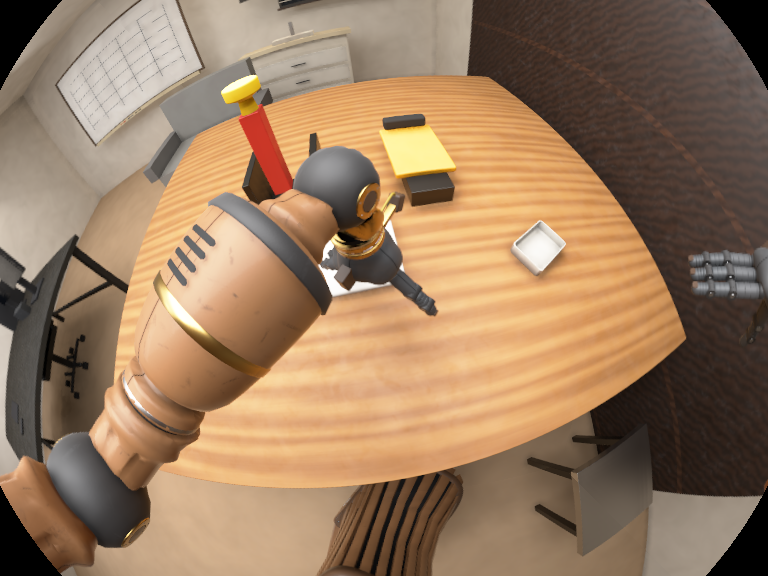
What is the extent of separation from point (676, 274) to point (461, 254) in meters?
0.791

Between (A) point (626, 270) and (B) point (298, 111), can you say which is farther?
(B) point (298, 111)

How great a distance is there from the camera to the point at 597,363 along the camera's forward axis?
41.5 centimetres

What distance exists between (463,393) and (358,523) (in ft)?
1.643

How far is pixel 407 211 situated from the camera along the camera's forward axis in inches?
24.41

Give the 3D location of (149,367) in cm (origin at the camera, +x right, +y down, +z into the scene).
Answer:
(-13.9, 4.7, 10.4)

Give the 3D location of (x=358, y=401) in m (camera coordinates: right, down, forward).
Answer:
(-0.046, 0.204, 0.436)

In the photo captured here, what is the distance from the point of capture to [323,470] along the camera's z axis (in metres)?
0.380

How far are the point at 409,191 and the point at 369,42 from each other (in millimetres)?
3330

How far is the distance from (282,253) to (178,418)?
0.131m

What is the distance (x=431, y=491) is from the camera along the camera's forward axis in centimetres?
67.1

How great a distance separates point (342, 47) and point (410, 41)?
1150mm

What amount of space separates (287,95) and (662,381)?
12.177 ft

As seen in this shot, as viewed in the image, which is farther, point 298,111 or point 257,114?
point 298,111

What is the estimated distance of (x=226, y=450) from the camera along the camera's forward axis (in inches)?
15.51

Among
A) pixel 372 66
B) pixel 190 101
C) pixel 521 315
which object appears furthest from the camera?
pixel 372 66

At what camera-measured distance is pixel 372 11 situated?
6.085 ft

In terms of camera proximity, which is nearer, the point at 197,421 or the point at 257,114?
the point at 197,421

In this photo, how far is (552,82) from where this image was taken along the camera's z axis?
74.4 centimetres

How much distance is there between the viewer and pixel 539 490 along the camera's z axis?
2.718 ft

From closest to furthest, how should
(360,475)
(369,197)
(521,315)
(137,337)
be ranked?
(137,337), (369,197), (360,475), (521,315)

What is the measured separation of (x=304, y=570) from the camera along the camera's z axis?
0.703 metres

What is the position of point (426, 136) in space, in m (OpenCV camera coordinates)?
(0.124, -0.440, 0.663)
